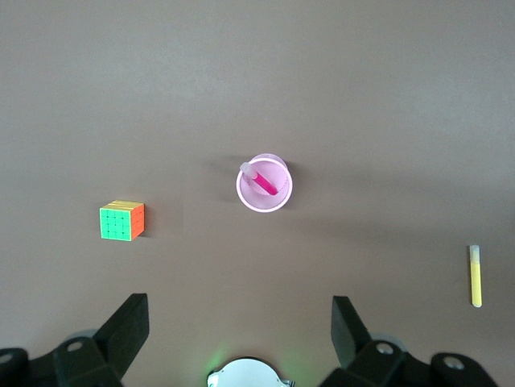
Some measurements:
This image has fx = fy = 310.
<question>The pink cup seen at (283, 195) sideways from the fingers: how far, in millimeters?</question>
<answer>right by 50</answer>
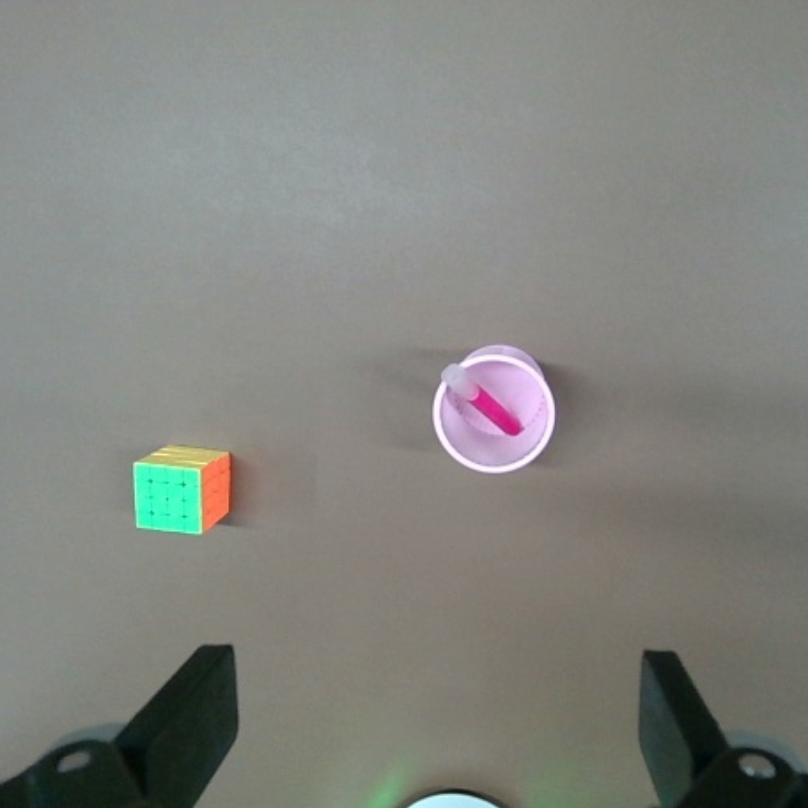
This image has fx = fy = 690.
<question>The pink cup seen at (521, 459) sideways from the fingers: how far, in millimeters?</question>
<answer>right by 40</answer>
